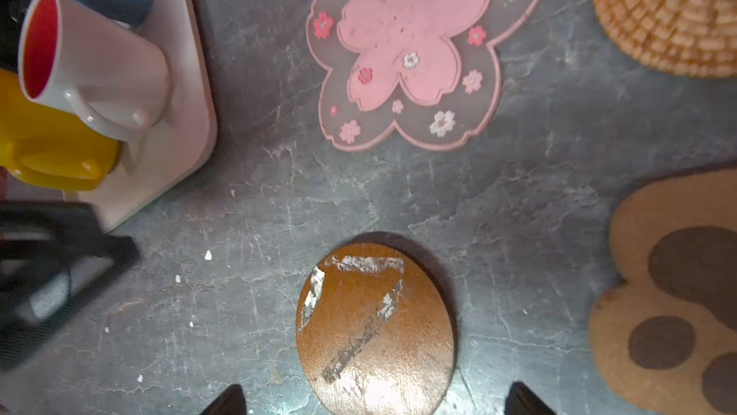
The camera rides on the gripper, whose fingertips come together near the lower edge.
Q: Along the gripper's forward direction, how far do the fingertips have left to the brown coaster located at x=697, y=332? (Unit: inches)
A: ~1.2 inches
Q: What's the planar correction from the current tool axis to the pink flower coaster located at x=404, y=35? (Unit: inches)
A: 0.9 inches to the right, 4.2 inches up
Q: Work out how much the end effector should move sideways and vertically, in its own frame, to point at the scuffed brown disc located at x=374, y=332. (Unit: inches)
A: 0.2 inches to the right, 1.8 inches down
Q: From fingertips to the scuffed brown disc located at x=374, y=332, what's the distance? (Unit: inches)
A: ~3.5 inches
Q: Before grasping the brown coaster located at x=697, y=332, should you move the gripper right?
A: yes
